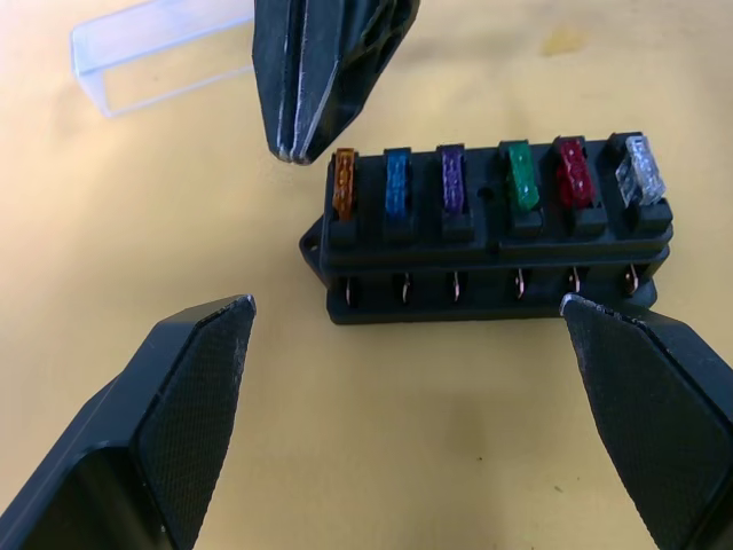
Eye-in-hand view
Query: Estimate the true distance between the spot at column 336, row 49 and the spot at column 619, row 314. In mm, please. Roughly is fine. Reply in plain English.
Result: 71 millimetres or so.
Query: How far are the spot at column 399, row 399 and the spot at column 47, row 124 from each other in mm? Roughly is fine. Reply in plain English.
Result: Close to 206 millimetres.
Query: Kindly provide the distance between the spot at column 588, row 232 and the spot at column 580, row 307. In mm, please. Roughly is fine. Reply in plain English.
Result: Close to 23 millimetres.
